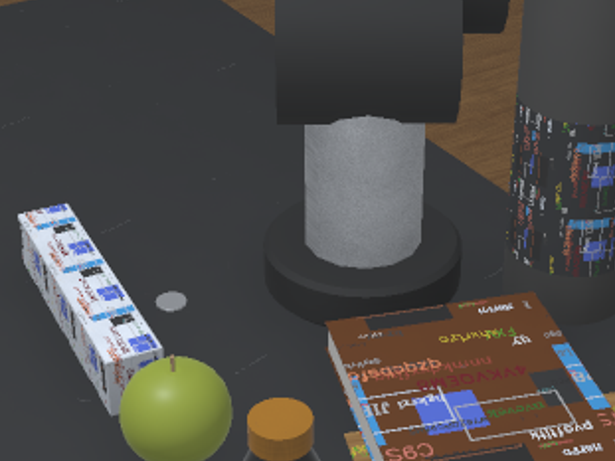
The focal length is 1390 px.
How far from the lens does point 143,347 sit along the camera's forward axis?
86.7 cm

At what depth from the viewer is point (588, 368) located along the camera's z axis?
0.914m

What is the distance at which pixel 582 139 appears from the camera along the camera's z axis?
2.888 feet

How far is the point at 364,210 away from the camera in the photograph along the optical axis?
0.931m

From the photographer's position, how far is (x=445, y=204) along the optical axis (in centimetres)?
109.6
